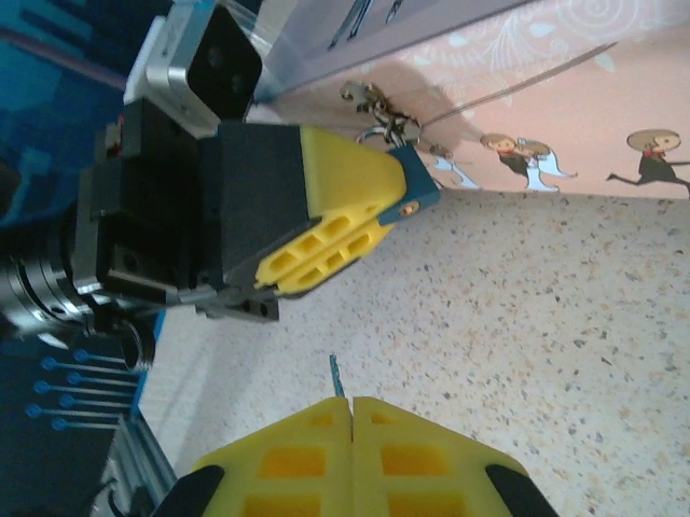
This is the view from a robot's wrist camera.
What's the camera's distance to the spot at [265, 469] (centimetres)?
6.9
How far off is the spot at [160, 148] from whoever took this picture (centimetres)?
14.5
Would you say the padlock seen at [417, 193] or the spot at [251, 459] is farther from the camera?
padlock seen at [417, 193]
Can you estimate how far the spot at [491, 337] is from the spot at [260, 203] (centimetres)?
13.0
